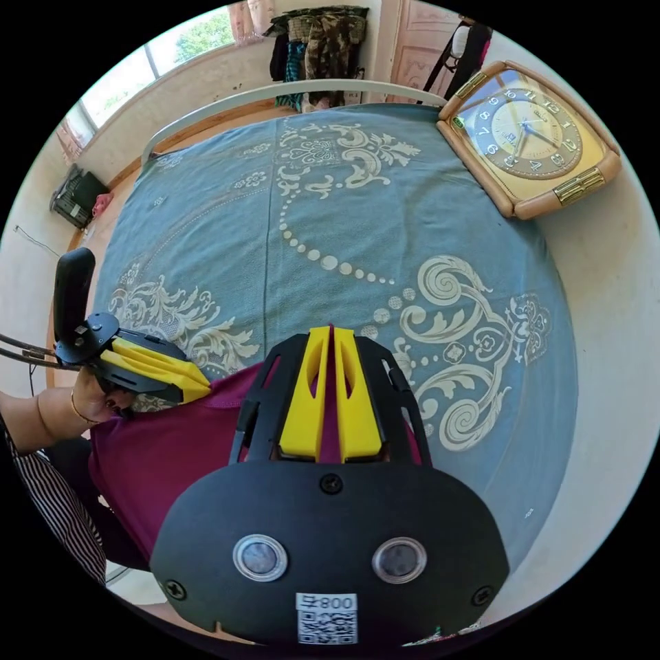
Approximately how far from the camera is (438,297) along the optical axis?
0.659ft

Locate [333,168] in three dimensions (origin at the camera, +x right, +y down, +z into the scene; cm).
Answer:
(0.6, -26.2, 23.8)

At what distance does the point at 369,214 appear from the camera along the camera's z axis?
220mm

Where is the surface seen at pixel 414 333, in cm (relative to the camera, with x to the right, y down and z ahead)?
(9.1, -0.2, 19.5)

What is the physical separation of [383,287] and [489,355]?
0.157 metres

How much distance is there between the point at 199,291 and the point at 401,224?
27.1 centimetres

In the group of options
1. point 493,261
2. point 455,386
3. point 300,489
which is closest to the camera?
point 300,489

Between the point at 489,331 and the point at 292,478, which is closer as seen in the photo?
the point at 292,478

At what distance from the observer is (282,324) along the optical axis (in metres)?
0.198

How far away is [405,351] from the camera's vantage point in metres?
0.192

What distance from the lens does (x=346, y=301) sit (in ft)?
0.661

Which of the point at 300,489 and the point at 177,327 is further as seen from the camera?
the point at 177,327

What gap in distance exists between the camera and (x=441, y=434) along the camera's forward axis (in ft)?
0.580

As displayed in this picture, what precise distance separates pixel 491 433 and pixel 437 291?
0.628 feet

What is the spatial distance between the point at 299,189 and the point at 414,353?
0.266m

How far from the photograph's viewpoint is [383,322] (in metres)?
0.197

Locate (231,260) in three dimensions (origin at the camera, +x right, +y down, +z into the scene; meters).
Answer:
(-0.122, -0.093, 0.212)

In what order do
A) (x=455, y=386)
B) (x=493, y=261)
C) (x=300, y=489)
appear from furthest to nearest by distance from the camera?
(x=493, y=261), (x=455, y=386), (x=300, y=489)

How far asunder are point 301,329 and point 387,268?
118 millimetres

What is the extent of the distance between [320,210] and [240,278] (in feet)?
0.445

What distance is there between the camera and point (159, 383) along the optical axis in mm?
136

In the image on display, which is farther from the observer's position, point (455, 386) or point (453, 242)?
point (453, 242)

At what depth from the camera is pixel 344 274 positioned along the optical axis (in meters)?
0.206
